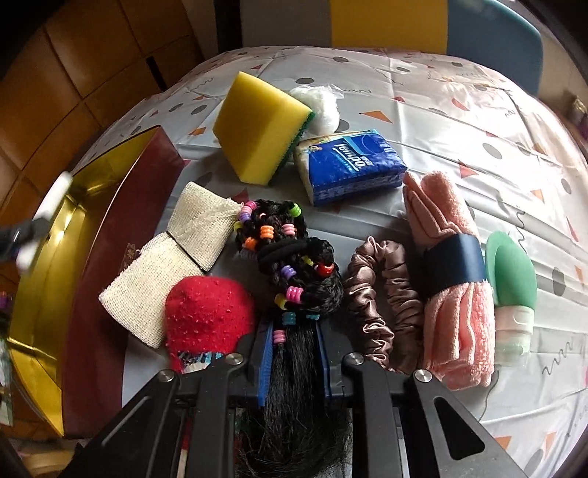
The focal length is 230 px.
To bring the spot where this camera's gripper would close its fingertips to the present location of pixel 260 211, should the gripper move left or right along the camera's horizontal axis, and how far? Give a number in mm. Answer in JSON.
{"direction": "left", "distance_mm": 20}

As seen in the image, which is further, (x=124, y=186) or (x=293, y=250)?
(x=124, y=186)

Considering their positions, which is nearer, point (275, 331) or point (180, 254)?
point (275, 331)

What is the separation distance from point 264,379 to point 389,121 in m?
0.256

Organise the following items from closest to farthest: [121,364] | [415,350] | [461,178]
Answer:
[415,350], [121,364], [461,178]

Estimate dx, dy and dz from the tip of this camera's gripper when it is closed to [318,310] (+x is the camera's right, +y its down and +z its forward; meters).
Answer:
(0.010, -0.013, -0.032)

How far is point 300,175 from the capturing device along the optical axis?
0.162 m

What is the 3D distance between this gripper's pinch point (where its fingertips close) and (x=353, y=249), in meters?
0.056

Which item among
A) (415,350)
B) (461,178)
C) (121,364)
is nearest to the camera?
(415,350)

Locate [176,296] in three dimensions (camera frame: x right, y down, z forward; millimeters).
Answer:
(-59, 20, 104)

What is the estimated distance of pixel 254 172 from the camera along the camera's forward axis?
152 mm

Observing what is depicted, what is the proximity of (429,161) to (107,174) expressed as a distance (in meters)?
0.375

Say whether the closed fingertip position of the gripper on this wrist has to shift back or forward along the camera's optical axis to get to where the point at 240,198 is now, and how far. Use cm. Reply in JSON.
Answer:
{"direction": "forward", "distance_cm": 3.9}

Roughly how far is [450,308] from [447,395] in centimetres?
4.0

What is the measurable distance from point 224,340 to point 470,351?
0.111m

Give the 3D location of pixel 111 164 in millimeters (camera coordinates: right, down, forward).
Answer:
(-229, -116, 200)

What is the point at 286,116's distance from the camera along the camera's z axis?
0.124m

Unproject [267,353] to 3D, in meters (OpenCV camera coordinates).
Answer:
(-0.010, 0.039, 0.085)

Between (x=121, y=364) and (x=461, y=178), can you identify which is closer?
(x=121, y=364)

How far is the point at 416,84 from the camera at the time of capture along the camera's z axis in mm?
260

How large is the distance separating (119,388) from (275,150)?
0.206m

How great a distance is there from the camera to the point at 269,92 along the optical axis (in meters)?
0.125

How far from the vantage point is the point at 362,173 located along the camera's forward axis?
134 mm

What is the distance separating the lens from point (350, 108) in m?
0.216

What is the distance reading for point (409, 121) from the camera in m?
0.196

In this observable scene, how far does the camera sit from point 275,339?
0.309 feet

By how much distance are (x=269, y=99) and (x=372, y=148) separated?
7.9 centimetres
